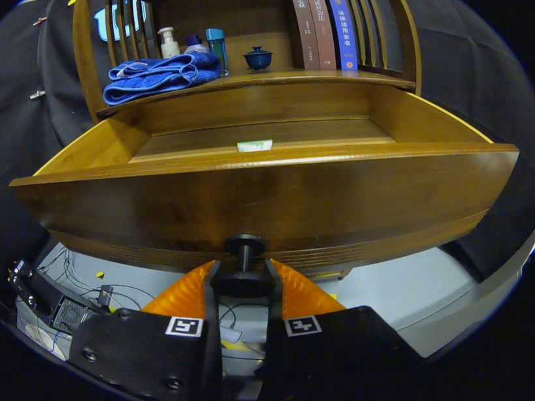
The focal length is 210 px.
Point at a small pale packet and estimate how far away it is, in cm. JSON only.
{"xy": [254, 145], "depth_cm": 30.9}
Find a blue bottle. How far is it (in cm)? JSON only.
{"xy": [217, 48], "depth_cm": 40.2}
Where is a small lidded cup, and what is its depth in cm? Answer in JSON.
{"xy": [258, 57], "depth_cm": 42.0}
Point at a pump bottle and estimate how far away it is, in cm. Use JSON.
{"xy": [168, 42], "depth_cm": 39.5}
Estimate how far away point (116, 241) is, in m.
0.150
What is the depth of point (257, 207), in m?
0.122
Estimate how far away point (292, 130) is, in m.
0.366
